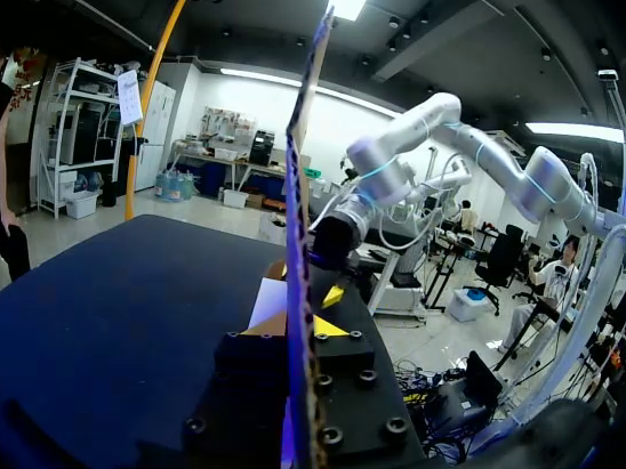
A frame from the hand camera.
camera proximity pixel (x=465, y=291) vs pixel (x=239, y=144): Pixel (x=465, y=291).
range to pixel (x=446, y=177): 1.32 meters.
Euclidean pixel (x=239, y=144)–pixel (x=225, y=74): 1.67 meters.
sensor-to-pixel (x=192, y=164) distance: 4.09 meters.
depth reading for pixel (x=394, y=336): 1.66 meters.
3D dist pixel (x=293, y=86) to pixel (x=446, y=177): 4.24 meters.
